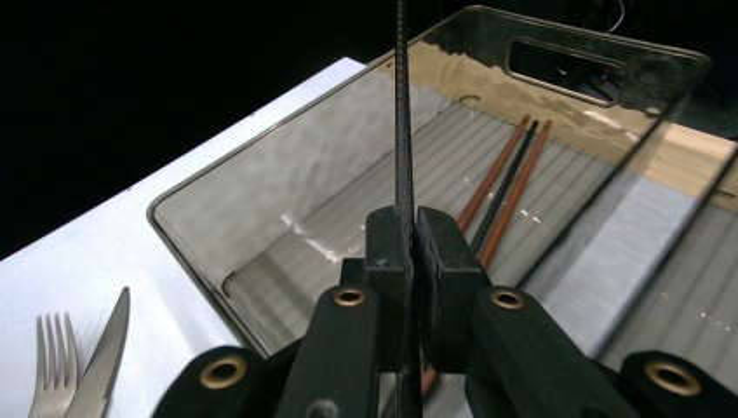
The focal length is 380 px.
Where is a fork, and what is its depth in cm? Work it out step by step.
Position in the image: (54, 359)
Edge pixels: (37, 364), (77, 367)
Apparent span = sqrt((77 - 37)**2 + (367 - 364)**2) = 40 px
Physical span ~ 2.2 cm
Distance from the camera = focal length * physical span / apparent span = 380 * 2.2 / 40 = 20.9 cm
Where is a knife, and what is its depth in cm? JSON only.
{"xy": [91, 399], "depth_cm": 19.8}
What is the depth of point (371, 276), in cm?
7.5
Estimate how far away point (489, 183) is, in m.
0.257
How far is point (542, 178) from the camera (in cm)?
25.6
